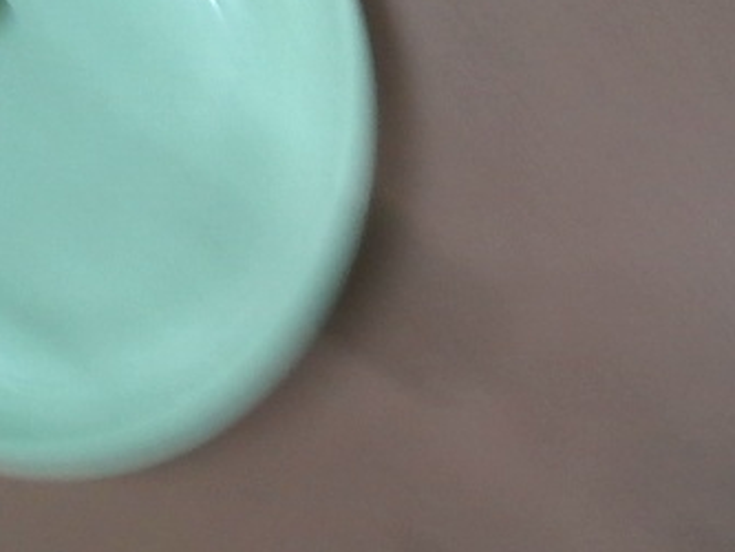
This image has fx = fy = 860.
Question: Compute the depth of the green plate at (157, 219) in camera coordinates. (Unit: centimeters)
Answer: around 24.9cm

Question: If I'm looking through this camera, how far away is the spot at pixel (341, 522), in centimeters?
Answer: around 26.2cm

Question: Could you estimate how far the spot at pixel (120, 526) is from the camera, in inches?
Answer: around 10.9in

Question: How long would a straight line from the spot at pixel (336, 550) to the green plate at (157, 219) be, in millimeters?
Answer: around 114mm

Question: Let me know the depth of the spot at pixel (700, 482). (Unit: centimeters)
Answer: around 23.8cm

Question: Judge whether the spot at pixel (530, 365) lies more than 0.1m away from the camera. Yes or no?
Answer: yes

